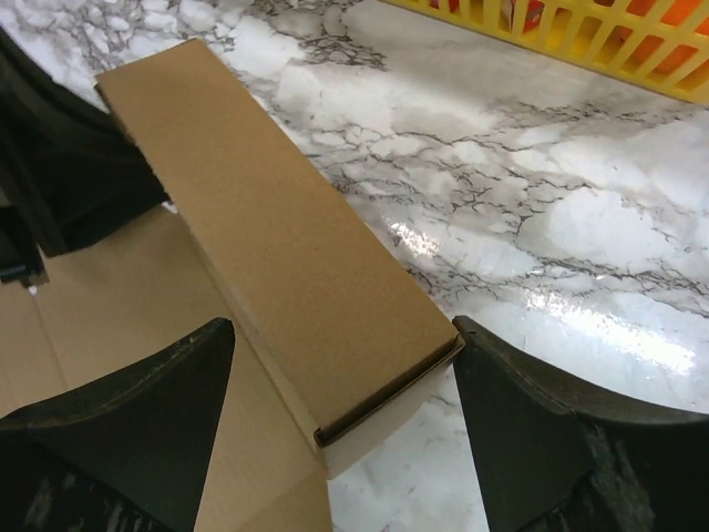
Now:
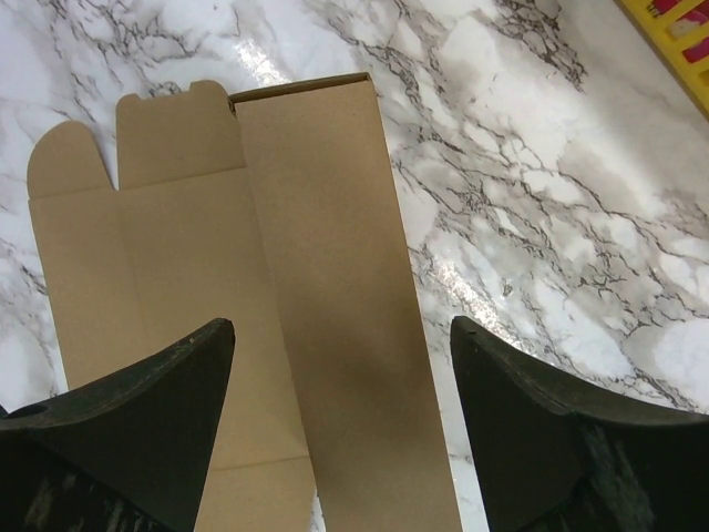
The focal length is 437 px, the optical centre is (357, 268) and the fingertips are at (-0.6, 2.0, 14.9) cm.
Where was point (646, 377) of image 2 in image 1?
[553, 261]
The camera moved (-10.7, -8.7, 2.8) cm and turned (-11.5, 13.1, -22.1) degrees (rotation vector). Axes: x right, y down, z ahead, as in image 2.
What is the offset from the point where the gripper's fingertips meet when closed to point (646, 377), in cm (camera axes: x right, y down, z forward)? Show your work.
Same point in image 1: (553, 261)
Lens distortion: small
Without the rotation = (553, 261) rotated by (11.5, -13.1, 22.1) degrees = (451, 229)
Shift in x = 451 - 646 = -195 px
Pixels from centre = 451 - 357 = 94 px
Depth = (focal length × move right - pixels from centre × move ahead) / shift = (437 × (-10.7) - 94 × 2.8) / (-195) = (-4675.9 - 263.2) / (-195) = -4939.1 / (-195) = 25.3 cm
Right of the camera ≈ 17.0 cm
Down from the camera ≈ 6.4 cm
Offset = (right, down, depth) - fingertips = (17.0, 6.4, 25.3) - (-0.6, 2.0, 14.9) = (17.6, 4.4, 10.4) cm
Between the fingers? no
